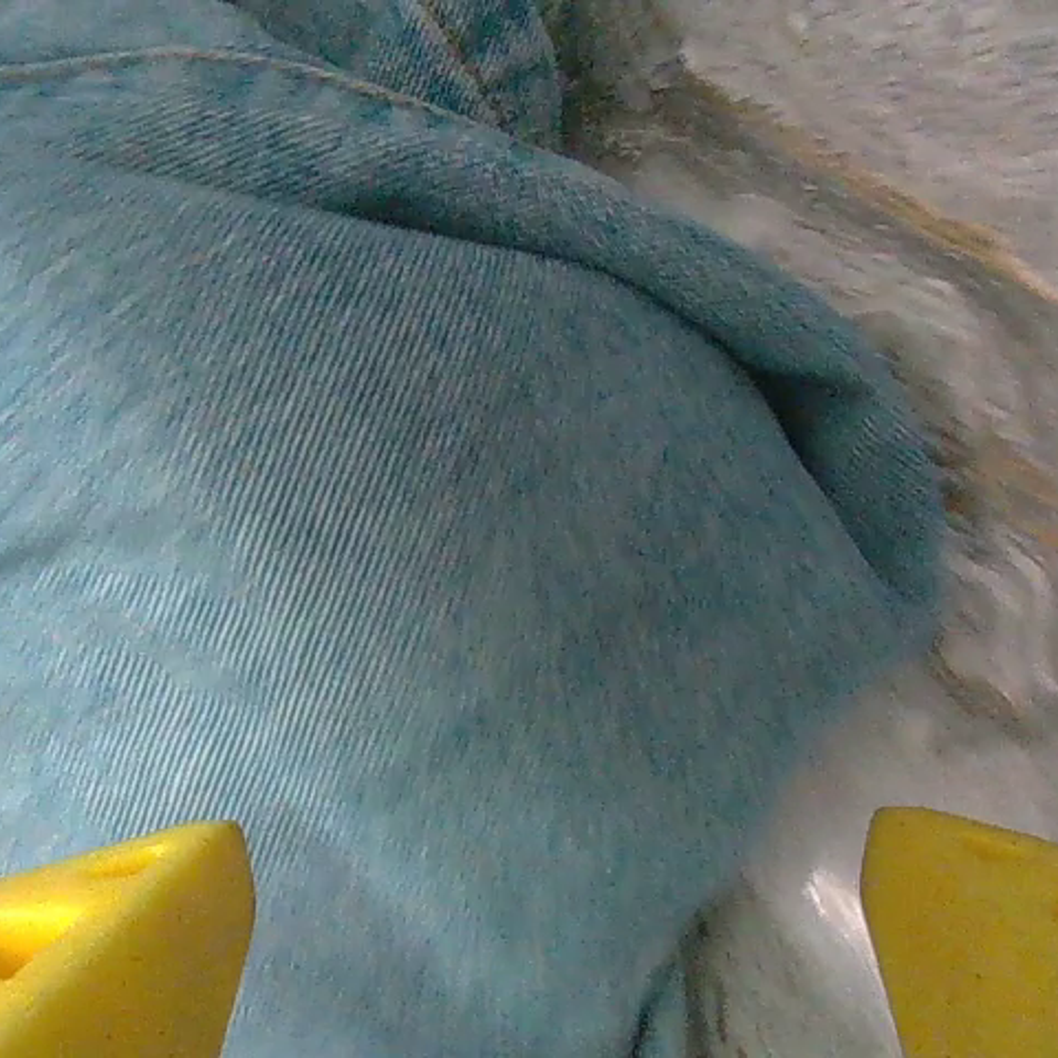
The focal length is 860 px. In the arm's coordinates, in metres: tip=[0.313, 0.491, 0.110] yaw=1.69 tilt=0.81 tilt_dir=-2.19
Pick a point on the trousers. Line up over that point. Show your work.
Trousers: at (391, 444)
Where the gripper would land: (832, 738)
Offset right in the image: about -0.017 m
Offset up in the image: about 0.046 m
Image right, in the arm's axes = (cos(yaw), sin(yaw)) = (cos(1.69), sin(1.69)) = (-0.119, 0.993)
Image up, in the arm's axes = (-sin(yaw), cos(yaw)) = (-0.993, -0.119)
Move = offset right * image right + offset up * image up = -0.017 * (-0.119, 0.993) + 0.046 * (-0.993, -0.119) = (-0.044, -0.022) m
Target = tip + move = (0.313, 0.491) + (-0.044, -0.022) = (0.269, 0.469) m
Distance to move = sqrt((-0.044)^2 + (-0.022)^2) = 0.049 m
Lined up before the move (within 0.02 m)? 0.049 >= 0.02, so no
